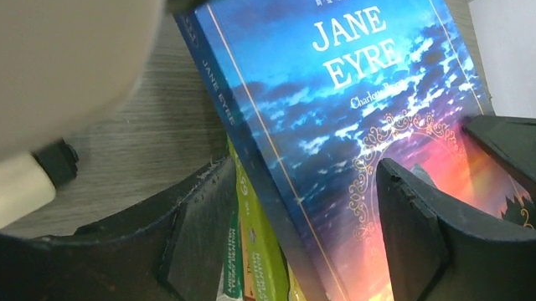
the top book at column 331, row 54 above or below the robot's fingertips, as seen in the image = above
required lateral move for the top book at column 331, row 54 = right
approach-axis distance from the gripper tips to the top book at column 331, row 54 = 4.9 cm
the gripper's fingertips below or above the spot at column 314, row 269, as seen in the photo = above
